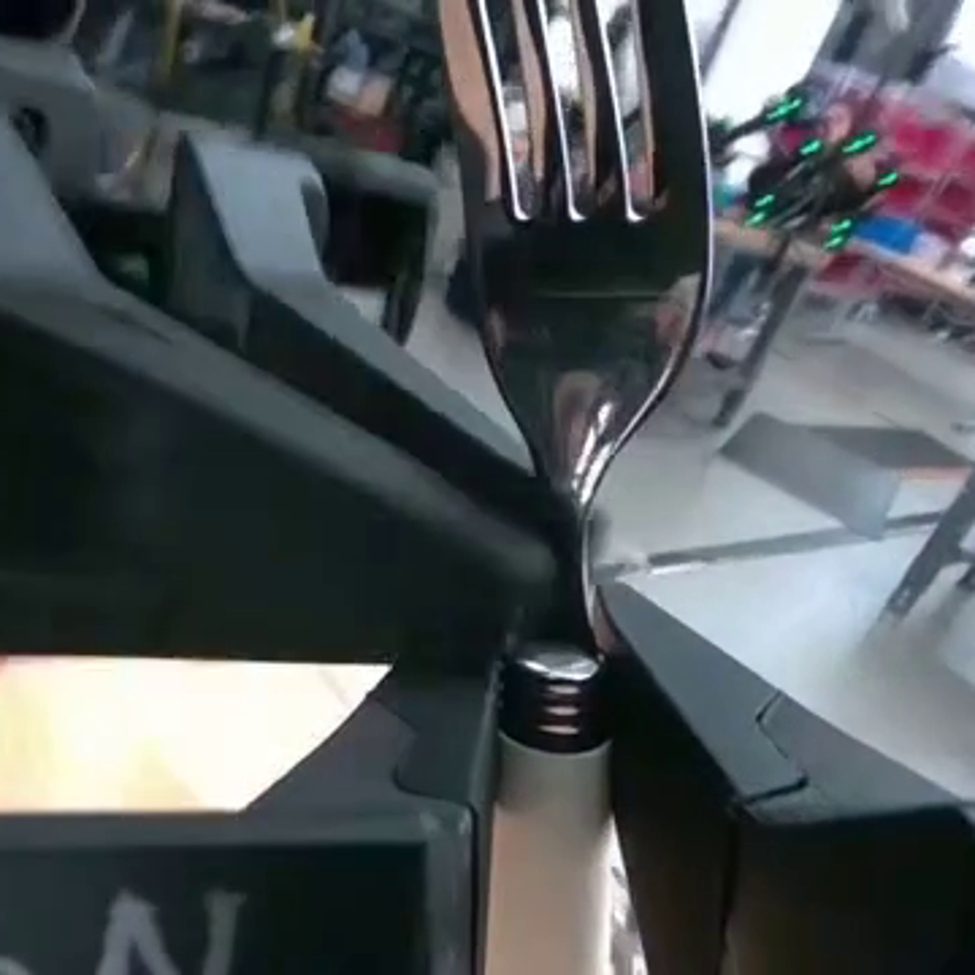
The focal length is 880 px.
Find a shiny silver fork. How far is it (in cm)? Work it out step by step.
Pixel: (589, 231)
Endpoints: (473, 267), (712, 237)
Size in pixels = √((712 − 473)² + (267 − 237)²) = 241 px
Actual size ≈ 2.6 cm
Distance = focal length × actual size ÷ size in pixels = 880 × 2.6 ÷ 241 = 9.5 cm
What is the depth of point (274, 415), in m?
0.080
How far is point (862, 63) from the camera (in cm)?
434.2
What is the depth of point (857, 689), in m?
2.337
